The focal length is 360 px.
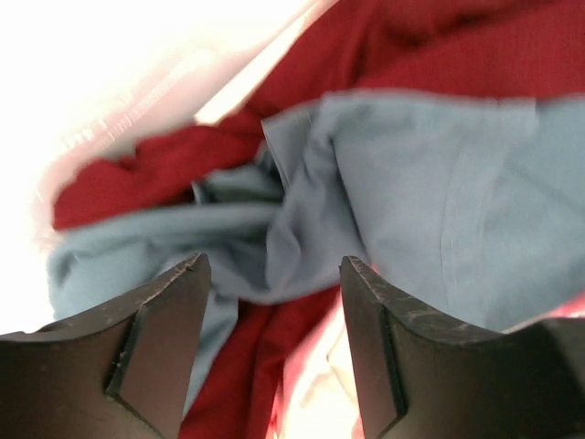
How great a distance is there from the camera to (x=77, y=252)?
0.619 feet

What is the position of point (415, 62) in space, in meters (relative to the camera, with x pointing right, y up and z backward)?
(0.053, 0.066, -0.147)

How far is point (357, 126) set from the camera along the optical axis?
0.480ft

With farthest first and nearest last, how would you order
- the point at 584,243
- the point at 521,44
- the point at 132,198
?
the point at 584,243 > the point at 132,198 > the point at 521,44

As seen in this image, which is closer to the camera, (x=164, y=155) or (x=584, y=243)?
(x=164, y=155)

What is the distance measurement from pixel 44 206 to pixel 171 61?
0.113 m

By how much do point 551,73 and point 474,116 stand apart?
0.035 meters

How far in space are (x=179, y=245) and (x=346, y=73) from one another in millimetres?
123

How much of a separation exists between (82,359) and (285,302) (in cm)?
16.2

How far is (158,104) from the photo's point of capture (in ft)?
0.633

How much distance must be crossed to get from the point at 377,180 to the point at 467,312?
10.6cm

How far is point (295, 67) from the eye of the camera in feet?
0.610

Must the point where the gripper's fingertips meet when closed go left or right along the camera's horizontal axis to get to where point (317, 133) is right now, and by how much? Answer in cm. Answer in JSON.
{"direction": "right", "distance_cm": 1.9}

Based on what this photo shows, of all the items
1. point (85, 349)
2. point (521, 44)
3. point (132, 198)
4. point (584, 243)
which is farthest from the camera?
point (584, 243)

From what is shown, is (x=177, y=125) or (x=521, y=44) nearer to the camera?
(x=521, y=44)

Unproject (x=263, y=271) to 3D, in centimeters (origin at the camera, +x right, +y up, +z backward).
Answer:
(-1.2, -2.6, -19.7)

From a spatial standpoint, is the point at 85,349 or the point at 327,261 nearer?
the point at 85,349

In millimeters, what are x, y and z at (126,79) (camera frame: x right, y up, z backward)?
(-75, 68, -169)

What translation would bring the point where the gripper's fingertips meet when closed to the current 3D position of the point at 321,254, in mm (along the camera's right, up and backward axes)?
(23, 1, -34)

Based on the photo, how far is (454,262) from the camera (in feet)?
0.648

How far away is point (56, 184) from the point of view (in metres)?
0.197

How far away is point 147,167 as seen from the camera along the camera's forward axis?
179 mm

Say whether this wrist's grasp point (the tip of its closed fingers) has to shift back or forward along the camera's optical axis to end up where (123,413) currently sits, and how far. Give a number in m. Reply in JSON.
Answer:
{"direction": "back", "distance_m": 0.075}

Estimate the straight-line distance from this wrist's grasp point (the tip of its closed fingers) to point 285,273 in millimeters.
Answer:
33

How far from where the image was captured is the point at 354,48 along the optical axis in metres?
0.175

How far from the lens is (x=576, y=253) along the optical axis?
20.4 centimetres

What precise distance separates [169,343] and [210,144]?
0.361 feet
